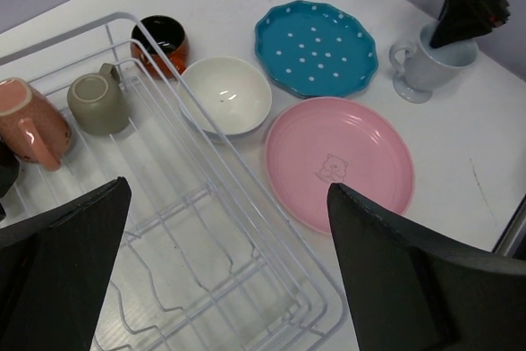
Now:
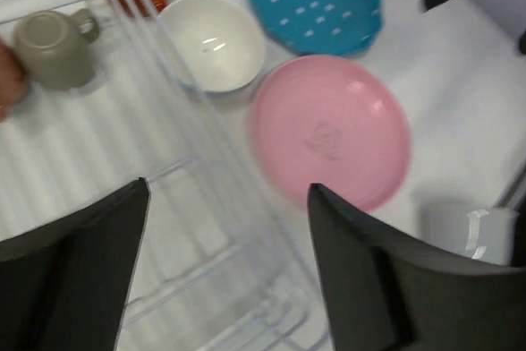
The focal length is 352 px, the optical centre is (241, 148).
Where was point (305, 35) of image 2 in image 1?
[308, 80]
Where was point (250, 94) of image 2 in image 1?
[262, 135]
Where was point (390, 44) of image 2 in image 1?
[386, 81]
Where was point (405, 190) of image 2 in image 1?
[414, 212]
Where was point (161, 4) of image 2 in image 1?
[181, 67]
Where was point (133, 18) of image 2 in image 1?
[159, 79]
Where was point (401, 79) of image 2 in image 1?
[400, 111]
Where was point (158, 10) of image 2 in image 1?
[180, 72]
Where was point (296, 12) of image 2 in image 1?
[299, 61]
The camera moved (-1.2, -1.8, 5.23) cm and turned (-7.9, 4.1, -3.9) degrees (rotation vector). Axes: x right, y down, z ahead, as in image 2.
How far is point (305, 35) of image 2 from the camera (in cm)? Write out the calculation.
Same point in image 1: (308, 80)
Lens distortion: small
Without the rotation = (308, 80) rotated by (7.9, -4.1, 3.9) degrees = (290, 33)
Disparity in x = 290 - 305 = -15 px
Pixels from centre = 290 - 241 = 49 px
Depth = (focal length * move right - pixels from centre * move ahead) / disparity = (352 * (-1.2) - 49 * 5.23) / (-15) = (-422.4 - 256.27) / (-15) = -678.67 / (-15) = 45.2 cm
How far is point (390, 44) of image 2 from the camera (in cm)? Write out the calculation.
Same point in image 1: (386, 81)
Lens distortion: small
Without the rotation = (386, 81) rotated by (7.9, -4.1, 3.9) degrees = (368, 41)
Disparity in x = 368 - 390 = -22 px
Pixels from centre = 368 - 241 = 127 px
Depth = (focal length * move right - pixels from centre * move ahead) / disparity = (352 * (-1.2) - 127 * 5.23) / (-22) = (-422.4 - 664.21) / (-22) = -1086.61 / (-22) = 49.4 cm
